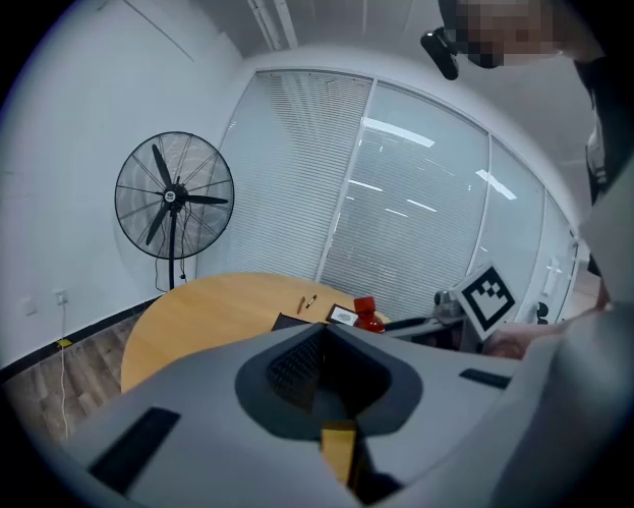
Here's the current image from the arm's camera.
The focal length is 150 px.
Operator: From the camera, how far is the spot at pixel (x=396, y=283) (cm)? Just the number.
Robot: 97.9
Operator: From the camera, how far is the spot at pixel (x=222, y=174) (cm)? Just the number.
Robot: 81.5
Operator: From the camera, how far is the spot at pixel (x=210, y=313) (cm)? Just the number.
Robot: 42.2
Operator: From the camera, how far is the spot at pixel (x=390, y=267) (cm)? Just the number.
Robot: 97.0
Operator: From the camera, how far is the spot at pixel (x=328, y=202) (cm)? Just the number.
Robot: 97.4
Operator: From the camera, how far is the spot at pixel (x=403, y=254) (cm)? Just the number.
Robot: 94.4
